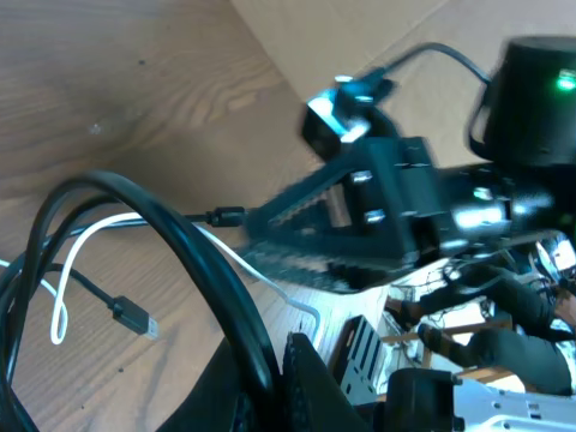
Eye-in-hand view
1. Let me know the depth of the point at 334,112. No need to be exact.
25 centimeters or so.
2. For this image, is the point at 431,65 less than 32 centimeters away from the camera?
no
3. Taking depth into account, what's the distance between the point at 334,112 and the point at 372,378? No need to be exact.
About 44 centimeters apart.
